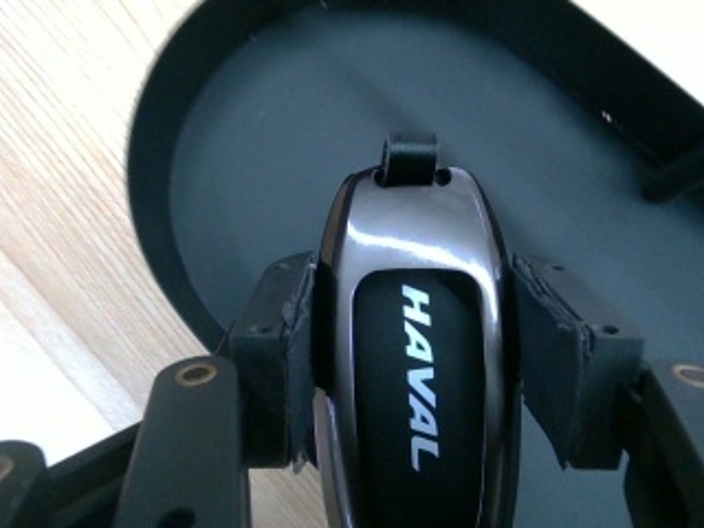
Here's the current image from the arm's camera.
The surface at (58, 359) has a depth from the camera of 16.4cm.
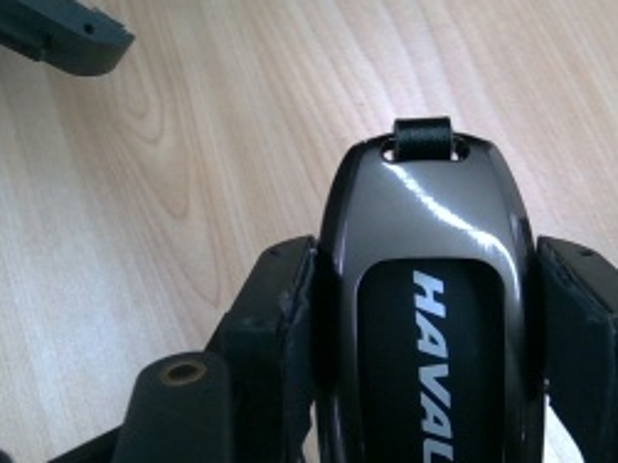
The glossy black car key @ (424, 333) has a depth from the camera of 8.4cm.
